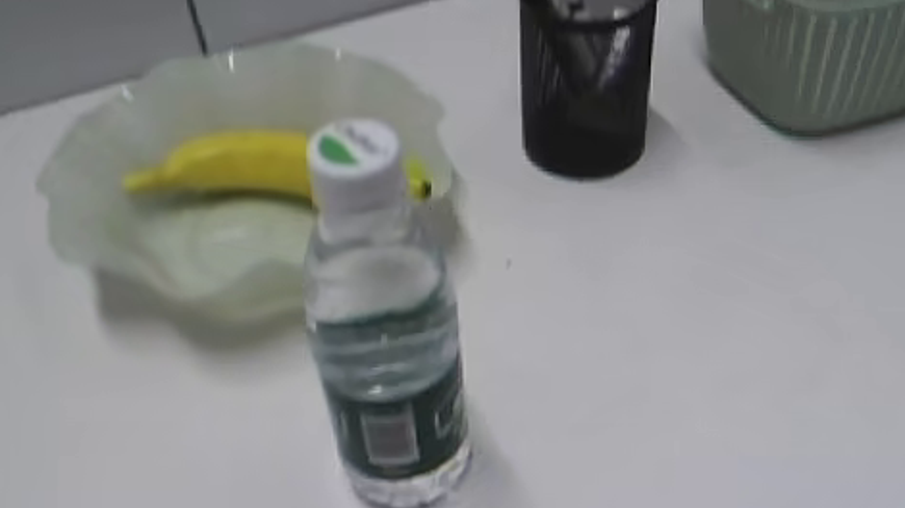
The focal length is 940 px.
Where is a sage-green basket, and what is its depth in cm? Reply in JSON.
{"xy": [828, 49], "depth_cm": 55.5}
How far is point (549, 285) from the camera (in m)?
0.51
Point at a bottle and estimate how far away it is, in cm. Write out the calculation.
Pixel: (380, 295)
Edge pixels: (306, 323), (455, 305)
Size in the image = sqrt((455 - 306)^2 + (323 - 305)^2) = 150 px
Real size ≈ 5.5 cm
Depth = focal length * real size / size in the image = 940 * 5.5 / 150 = 34.5 cm
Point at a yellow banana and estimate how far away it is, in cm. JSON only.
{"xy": [233, 160], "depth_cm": 54.4}
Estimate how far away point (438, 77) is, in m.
0.63
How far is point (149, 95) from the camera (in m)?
0.55
